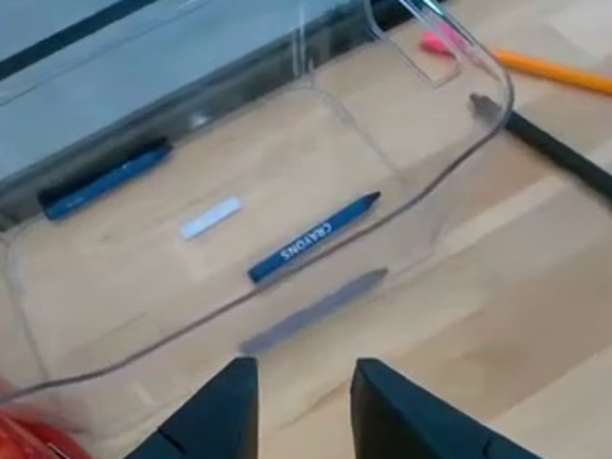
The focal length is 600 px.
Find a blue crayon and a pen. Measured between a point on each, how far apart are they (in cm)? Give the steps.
Blue crayon: pixel (347, 214), depth ≈ 33.9 cm
Pen: pixel (109, 177), depth ≈ 36.9 cm
Gap across the image ≈ 14.5 cm
Depth gap = 36.9 − 33.9 = 3.0 cm
Distance = √(gap across the image² + depth gap²) = √(14.5² + 3.0²) = 14.8 cm
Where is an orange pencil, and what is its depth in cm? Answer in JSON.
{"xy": [557, 72], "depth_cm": 36.3}
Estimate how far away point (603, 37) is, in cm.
37.5
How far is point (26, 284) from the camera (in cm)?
34.9
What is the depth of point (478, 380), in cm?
29.2
